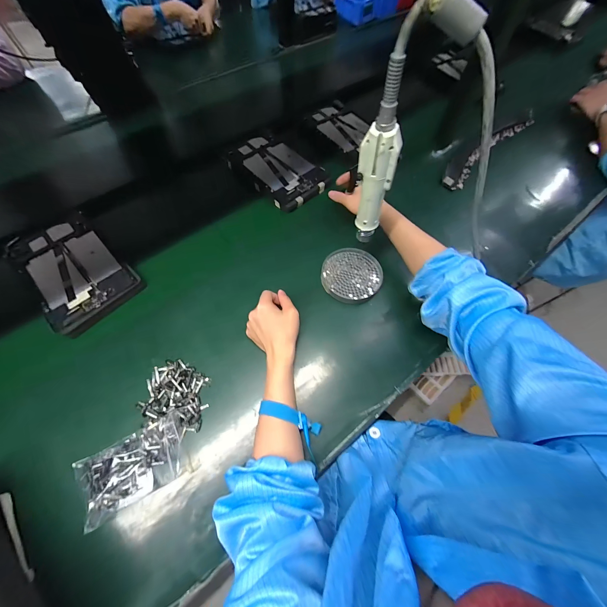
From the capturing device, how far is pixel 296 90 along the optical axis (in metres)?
1.006

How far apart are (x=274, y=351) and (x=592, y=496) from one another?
1.107ft

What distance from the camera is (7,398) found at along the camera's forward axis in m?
0.435

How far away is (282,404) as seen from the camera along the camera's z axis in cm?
36.1

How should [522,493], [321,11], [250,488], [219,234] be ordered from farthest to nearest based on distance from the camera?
[321,11]
[219,234]
[250,488]
[522,493]

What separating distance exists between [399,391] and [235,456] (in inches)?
11.08

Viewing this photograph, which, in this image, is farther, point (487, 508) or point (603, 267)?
point (603, 267)

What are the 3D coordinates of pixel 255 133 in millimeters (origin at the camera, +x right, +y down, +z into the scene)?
(-131, -466, 702)

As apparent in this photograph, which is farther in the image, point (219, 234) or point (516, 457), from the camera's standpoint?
point (219, 234)

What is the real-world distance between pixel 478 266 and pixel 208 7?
4.190ft

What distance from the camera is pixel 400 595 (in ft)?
0.641

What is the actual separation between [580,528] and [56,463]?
25.31 inches

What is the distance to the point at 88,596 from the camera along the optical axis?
0.337 meters

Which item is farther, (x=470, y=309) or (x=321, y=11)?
(x=321, y=11)

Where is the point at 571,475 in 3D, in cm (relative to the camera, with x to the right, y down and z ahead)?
(20.0, 12.9, 19.2)

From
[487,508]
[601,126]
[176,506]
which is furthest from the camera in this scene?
[601,126]

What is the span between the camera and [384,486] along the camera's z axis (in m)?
0.394

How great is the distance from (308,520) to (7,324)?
83.1 centimetres

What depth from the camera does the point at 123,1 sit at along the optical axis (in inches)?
31.70

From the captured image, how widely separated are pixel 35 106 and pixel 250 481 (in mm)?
1254

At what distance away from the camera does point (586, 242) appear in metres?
0.749

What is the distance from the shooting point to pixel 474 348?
0.329m

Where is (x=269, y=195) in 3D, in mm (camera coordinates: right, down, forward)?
(-80, -255, 604)
